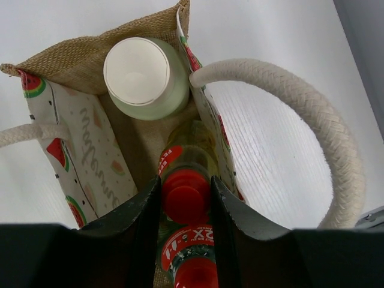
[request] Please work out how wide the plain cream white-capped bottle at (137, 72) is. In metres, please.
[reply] 0.060m or so.
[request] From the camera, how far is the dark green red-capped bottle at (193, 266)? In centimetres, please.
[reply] Roughly 14.3cm.
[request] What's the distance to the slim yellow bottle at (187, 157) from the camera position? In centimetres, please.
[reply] About 15.8cm from the camera.
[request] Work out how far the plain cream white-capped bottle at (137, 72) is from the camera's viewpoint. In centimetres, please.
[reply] Roughly 16.3cm.
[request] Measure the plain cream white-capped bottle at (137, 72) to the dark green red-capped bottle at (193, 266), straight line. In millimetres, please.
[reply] Just about 133mm.
